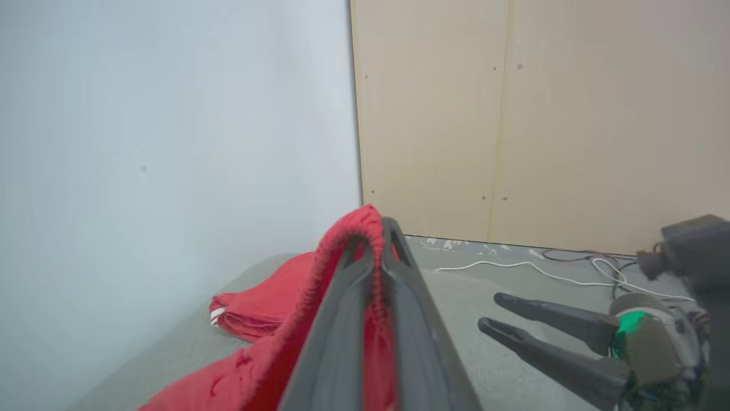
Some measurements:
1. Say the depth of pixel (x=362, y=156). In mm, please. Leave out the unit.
1255
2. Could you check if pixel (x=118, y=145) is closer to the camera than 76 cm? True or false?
true
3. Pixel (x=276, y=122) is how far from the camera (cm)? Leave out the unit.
80
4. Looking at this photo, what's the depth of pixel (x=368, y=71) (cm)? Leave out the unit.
110
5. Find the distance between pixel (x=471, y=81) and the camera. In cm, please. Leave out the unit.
100
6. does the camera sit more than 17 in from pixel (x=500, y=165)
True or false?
true
